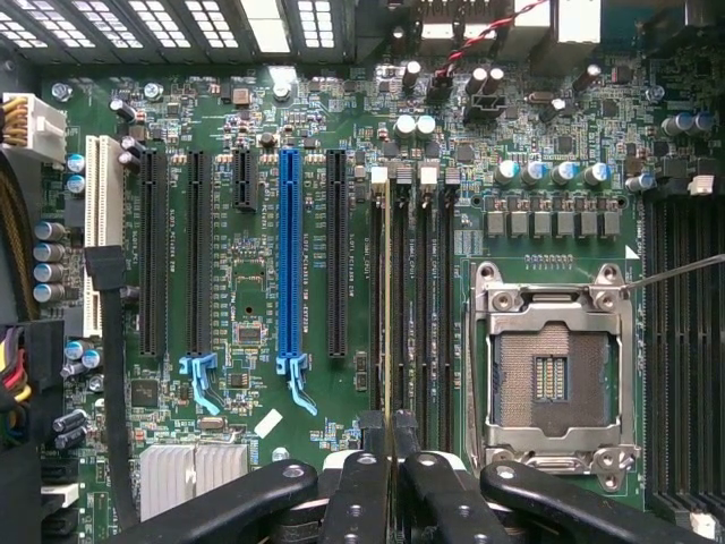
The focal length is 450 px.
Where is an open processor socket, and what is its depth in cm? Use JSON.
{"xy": [552, 374], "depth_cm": 19.9}
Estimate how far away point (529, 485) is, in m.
0.097
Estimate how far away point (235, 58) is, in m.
0.200
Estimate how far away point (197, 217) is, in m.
0.199
